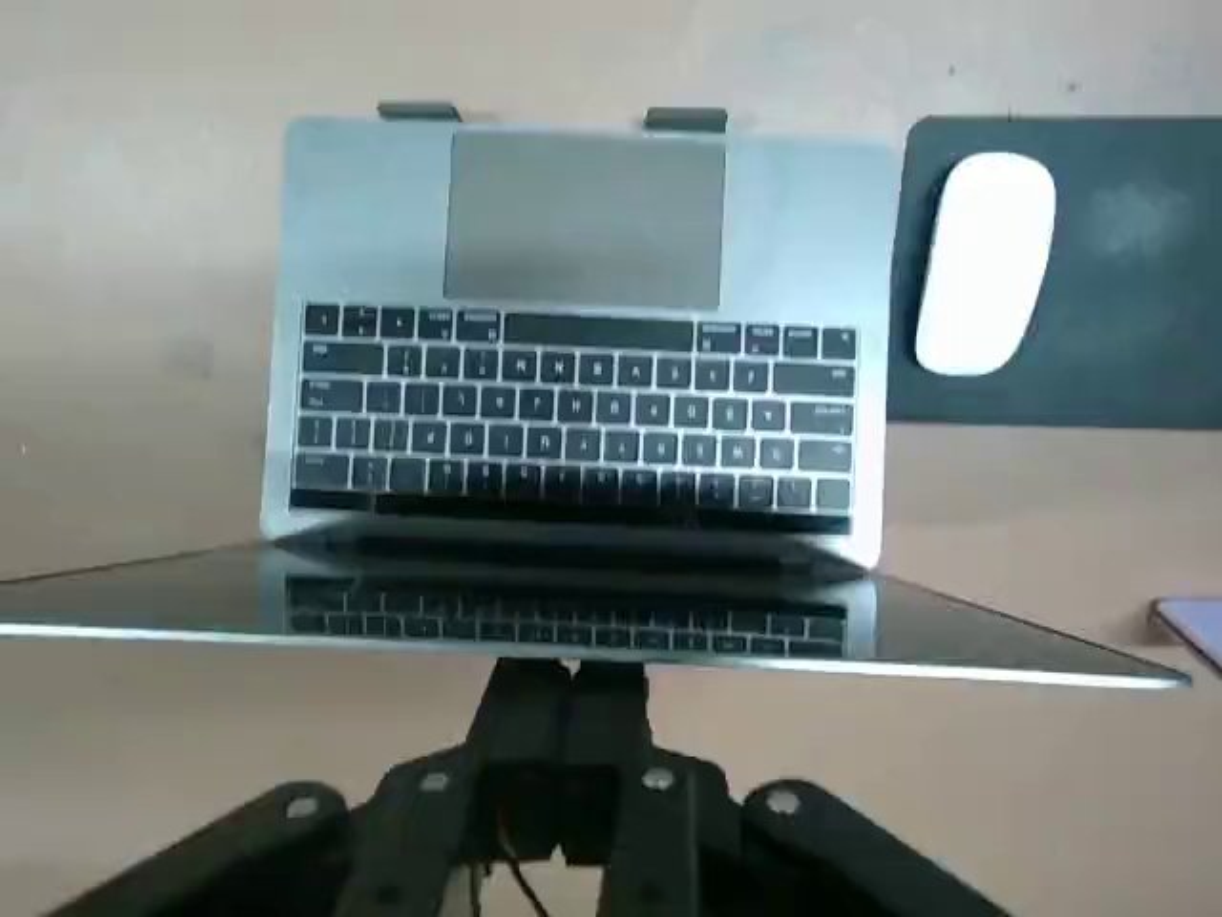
(1) Starting your eye at the white mouse at pixel (990,247) in the image and moving it to the phone at pixel (1194,619), does your gaze move left or right?
Solution: Right
(2) If the white mouse at pixel (990,247) is nudged a bit to the left in the camera view, does the horizontal gap between it and the phone at pixel (1194,619) shrink?
Solution: No
(3) Reading the photo as a north-up map, which of the white mouse at pixel (990,247) or the phone at pixel (1194,619) would you reach first when walking in from its southern edge?
Solution: The phone
